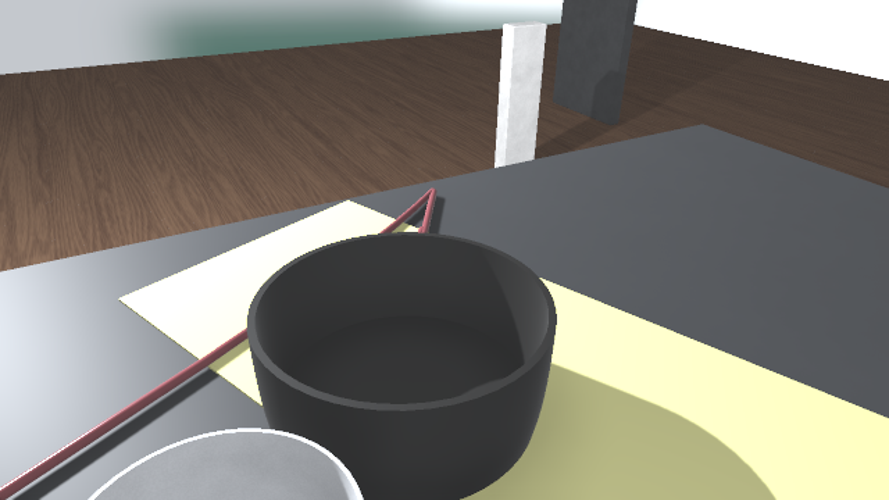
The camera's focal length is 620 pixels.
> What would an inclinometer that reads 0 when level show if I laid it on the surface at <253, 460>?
89 deg.
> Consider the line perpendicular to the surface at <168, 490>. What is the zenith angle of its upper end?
89 deg.
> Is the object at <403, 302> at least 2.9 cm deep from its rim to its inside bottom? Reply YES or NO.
YES.
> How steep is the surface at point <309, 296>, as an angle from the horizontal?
88 deg.
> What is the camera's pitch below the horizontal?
29 deg.
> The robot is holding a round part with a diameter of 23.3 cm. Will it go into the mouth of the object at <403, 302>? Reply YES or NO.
NO.
